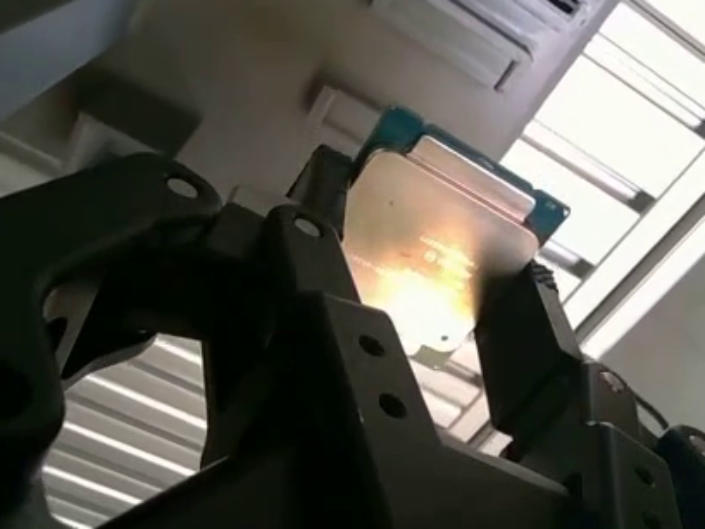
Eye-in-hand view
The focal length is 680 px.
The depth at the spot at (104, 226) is 0.091 m.
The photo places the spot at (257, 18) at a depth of 0.245 m.
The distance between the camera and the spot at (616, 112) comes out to 0.261 m.
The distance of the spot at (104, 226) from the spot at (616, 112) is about 0.224 m.
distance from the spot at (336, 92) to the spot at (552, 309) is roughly 0.144 m
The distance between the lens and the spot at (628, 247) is 0.293 m.
